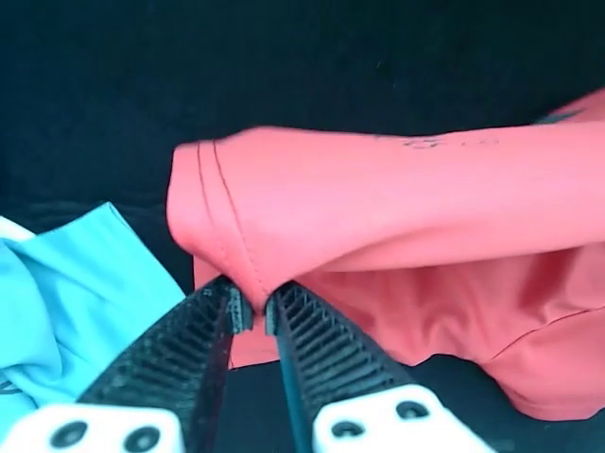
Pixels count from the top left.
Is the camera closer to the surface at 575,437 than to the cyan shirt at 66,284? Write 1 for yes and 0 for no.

0

